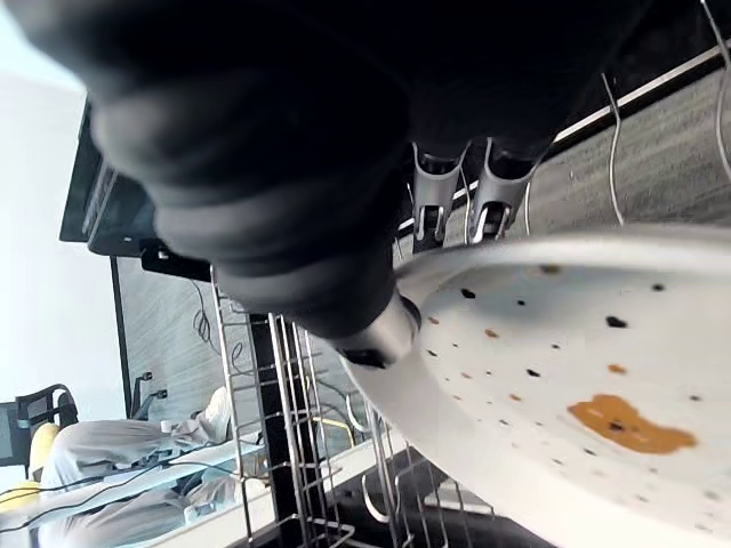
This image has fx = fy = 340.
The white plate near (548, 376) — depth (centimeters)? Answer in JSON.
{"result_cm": 15.1}
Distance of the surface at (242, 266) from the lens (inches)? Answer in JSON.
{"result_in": 2.6}
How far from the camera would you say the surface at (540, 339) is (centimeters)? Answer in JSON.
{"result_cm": 13.7}
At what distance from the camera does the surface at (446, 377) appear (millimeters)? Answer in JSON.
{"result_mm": 180}
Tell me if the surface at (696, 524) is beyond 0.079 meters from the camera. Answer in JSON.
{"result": true}
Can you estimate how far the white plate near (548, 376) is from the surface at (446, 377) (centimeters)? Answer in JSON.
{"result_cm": 4.8}
